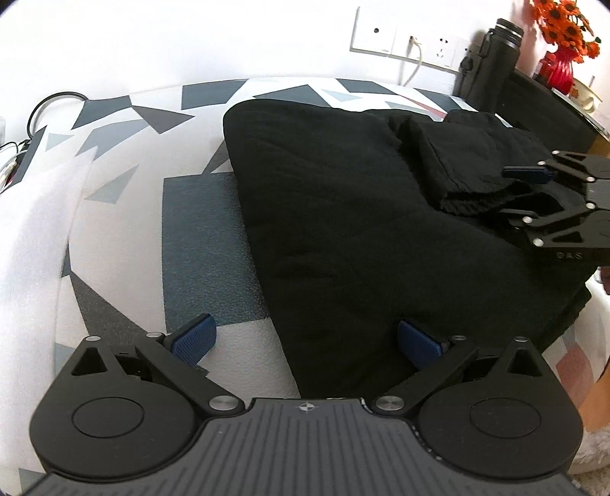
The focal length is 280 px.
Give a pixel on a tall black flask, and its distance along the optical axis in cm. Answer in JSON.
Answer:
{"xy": [496, 57], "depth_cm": 40.4}

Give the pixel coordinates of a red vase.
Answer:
(561, 71)

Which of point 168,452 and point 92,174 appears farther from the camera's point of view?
point 92,174

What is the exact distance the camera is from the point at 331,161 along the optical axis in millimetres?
212

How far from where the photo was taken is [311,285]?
0.154 meters

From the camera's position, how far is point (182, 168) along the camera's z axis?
243 millimetres

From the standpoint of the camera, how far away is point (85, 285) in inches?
6.11

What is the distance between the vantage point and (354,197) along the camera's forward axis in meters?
0.192

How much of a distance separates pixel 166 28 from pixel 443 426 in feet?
1.743

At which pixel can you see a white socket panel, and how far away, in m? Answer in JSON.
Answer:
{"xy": [404, 44], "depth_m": 0.433}

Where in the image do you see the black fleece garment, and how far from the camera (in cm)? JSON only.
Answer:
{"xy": [362, 214], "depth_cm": 18.5}

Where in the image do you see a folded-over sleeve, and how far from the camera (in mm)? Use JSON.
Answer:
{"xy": [439, 160], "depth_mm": 233}

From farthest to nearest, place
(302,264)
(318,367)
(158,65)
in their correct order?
1. (158,65)
2. (302,264)
3. (318,367)

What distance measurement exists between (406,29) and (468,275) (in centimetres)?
51.5

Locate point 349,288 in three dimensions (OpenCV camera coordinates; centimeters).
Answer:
(2.4, 2.1, 15.4)

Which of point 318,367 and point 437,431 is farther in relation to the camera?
point 318,367

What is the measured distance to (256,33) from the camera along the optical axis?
366 mm

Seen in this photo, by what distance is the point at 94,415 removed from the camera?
4.4cm

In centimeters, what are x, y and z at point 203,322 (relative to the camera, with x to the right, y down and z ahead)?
(-4.8, 3.4, 12.4)

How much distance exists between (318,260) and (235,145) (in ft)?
0.401

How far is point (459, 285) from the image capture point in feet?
0.532

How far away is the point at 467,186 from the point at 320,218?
0.141 m
